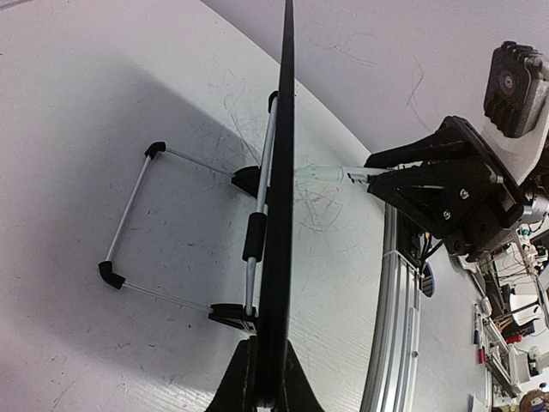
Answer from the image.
Question: Please tell me the depth of the surface at (140, 360) as seen from the camera. Answer in centimetres. Leave out the unit.
Answer: 19.0

Question: Give me the depth of the surface at (336, 105). Answer in centimetres. Leave out the unit.
Answer: 64.7

Question: Depth order question: does the surface at (453, 113) come after the surface at (289, 106) going away from the camera?
Answer: Yes.

Question: From this vantage point, how far off is the surface at (227, 340) (centimetres)? Leave out the unit.
Answer: 24.3

Question: Camera-to-surface at (179, 42) range (centimetres)? Leave out the unit.
Answer: 42.1

Question: How far does the surface at (304, 312) lie from the point of view of this shot (centimetres)? Leave out the unit.
Answer: 31.1

Question: Straight-line distance, the surface at (227, 340) to the surface at (140, 360) (centimetres)? Leave out the unit.
Answer: 8.3

